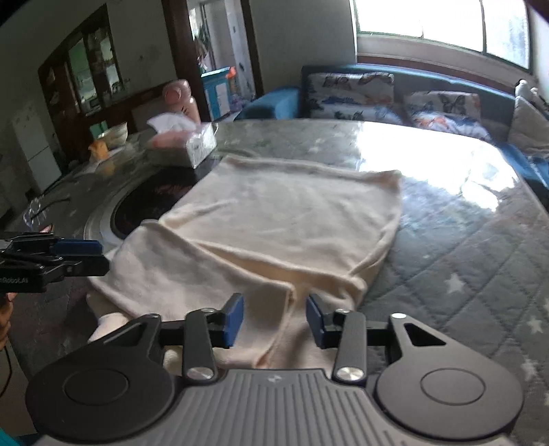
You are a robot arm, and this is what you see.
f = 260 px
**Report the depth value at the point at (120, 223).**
approximately 33.9 cm

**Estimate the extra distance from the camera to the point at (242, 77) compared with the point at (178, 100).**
approximately 318.6 cm

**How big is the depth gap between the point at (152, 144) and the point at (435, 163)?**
approximately 8.7 cm

